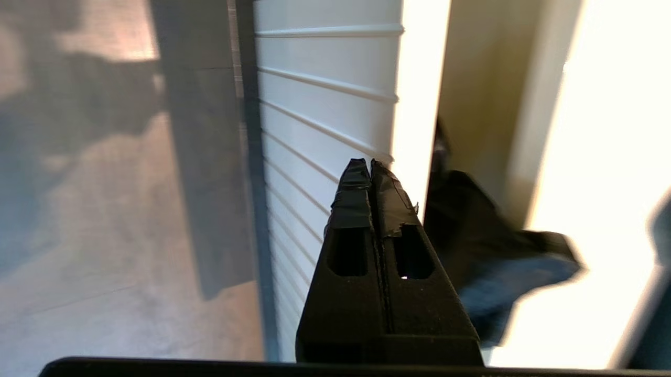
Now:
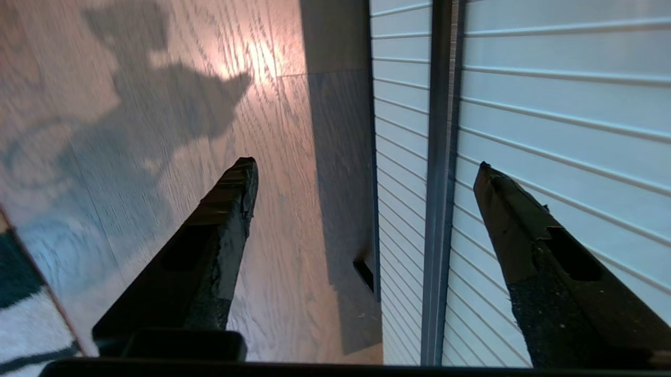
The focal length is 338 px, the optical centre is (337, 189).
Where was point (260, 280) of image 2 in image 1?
[183, 284]
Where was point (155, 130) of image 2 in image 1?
[61, 126]
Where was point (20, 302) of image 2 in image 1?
out of view
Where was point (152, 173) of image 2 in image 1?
[58, 172]
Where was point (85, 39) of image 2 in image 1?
out of view
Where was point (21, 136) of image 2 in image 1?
out of view
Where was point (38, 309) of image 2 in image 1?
out of view
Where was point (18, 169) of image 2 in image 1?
out of view
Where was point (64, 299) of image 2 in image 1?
out of view
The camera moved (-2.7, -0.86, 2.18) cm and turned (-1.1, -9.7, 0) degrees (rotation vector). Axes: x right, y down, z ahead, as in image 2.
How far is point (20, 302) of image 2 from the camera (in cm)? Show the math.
Same point in image 1: out of view, so can't triangulate
Estimated depth ≈ 44.2 cm
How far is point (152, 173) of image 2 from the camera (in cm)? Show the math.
Same point in image 1: (58, 172)
Lens distortion: small
With the camera's turn undone = (58, 172) rotated by (1.1, 9.7, 0) degrees = (143, 168)
Parallax in x = 143 - 152 = -9 px, too small to triangulate
Estimated depth ≈ 44.6 cm
